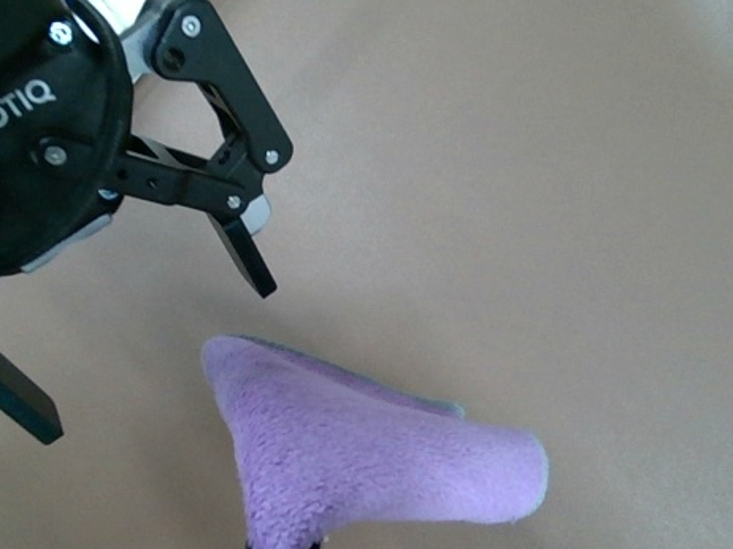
> Estimate the real-world distance between the spot at pixel x=481, y=486 and the spot at pixel x=476, y=8. Roughly is fine.
~42 cm
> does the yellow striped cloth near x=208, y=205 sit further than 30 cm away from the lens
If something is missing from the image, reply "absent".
absent
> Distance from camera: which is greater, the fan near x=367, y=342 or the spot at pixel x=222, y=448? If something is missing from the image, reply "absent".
absent
> Which is at less depth: the lavender cloth near x=367, y=459 or the spot at pixel x=671, y=195? If something is missing from the image, reply "absent".
the lavender cloth near x=367, y=459
> What's the distance from my viewpoint to the spot at pixel x=154, y=545? Roughly is fine.
~42 cm
